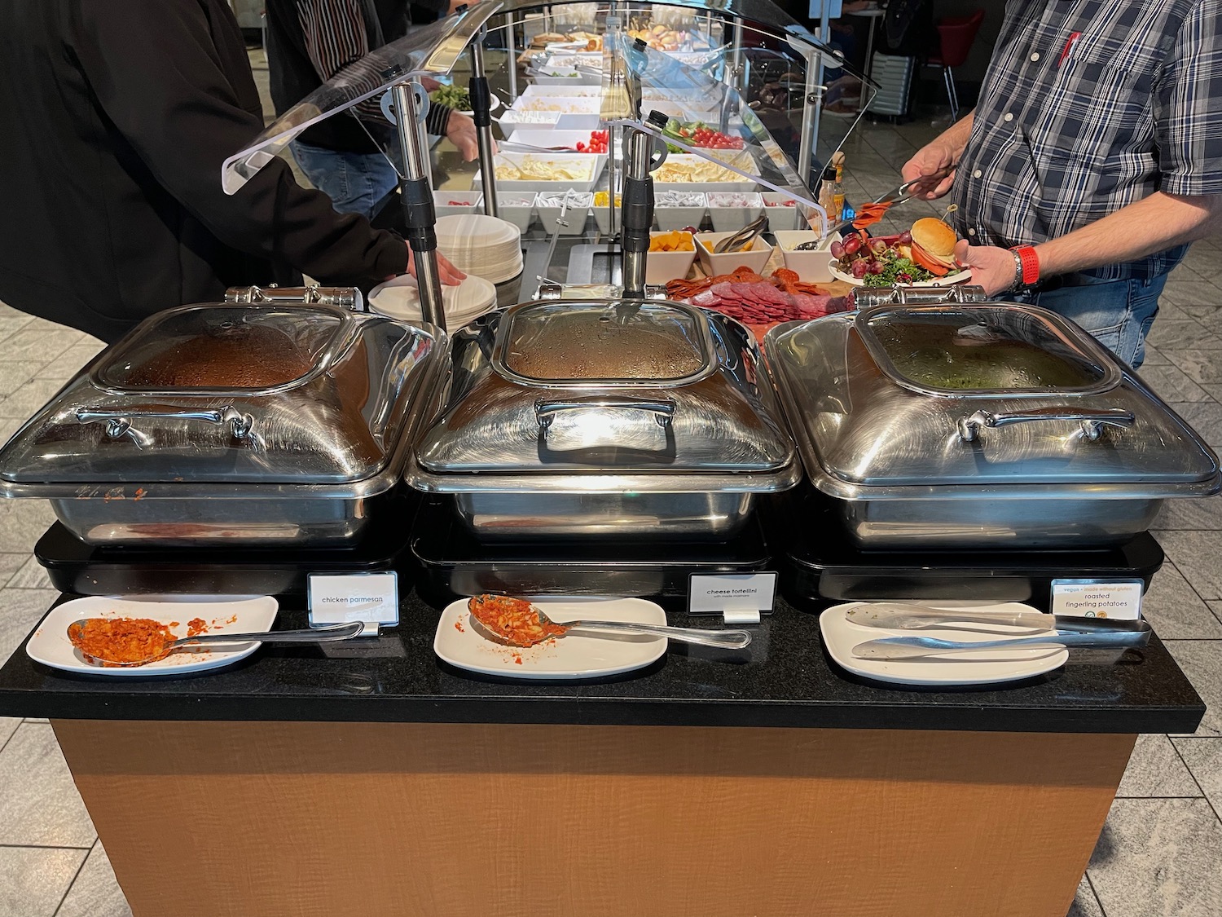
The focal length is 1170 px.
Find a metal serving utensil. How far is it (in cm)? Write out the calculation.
Location: (236, 637)
Opposite edges: (75, 645), (363, 628)
Apparent size = sqrt((363 - 75)^2 + (645 - 628)^2) = 289 px
Real size ≈ 29.9 cm
Depth = focal length * real size / apparent size = 1170 * 29.9 / 289 = 121.0 cm
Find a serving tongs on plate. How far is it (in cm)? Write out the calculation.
Location: (957, 620)
Opposite edges: (845, 618), (1150, 632)
Apparent size = sqrt((1150 - 845)^2 + (632 - 618)^2) = 305 px
Real size ≈ 31.8 cm
Depth = focal length * real size / apparent size = 1170 * 31.8 / 305 = 122.0 cm
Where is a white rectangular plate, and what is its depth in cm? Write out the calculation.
Location: (156, 610)
Opposite edges: (26, 645), (275, 618)
Apparent size = sqrt((275 - 26)^2 + (645 - 618)^2) = 250 px
Real size ≈ 26.4 cm
Depth = focal length * real size / apparent size = 1170 * 26.4 / 250 = 123.6 cm
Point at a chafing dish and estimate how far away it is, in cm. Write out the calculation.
Location: (603, 425)
Opposite edges: (434, 425), (782, 428)
Apparent size = sqrt((782 - 434)^2 + (428 - 425)^2) = 348 px
Real size ≈ 35.0 cm
Depth = focal length * real size / apparent size = 1170 * 35.0 / 348 = 117.7 cm
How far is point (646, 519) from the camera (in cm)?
118.9
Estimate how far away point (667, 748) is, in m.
1.255
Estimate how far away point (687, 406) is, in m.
1.172
